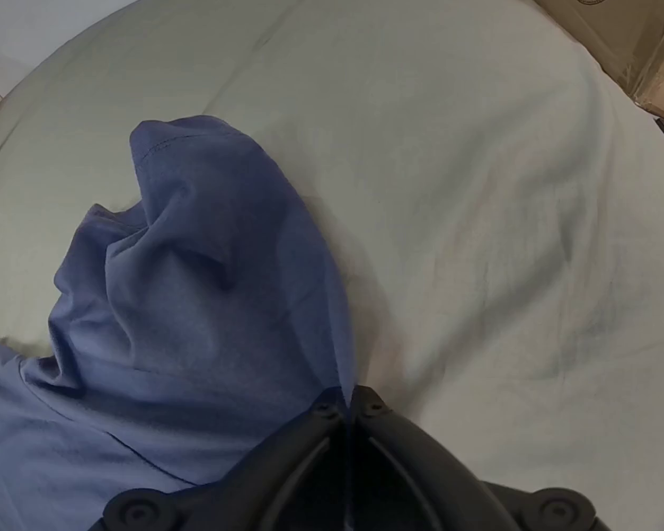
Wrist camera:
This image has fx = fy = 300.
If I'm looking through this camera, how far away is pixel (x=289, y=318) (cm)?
Around 12.2 cm
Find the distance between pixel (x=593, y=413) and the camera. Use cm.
Around 9.0 cm
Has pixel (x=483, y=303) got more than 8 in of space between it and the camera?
No
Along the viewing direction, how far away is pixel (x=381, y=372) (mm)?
Around 110 mm
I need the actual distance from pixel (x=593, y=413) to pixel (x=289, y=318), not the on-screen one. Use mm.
Around 147 mm
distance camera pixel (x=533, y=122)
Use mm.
Around 152 mm
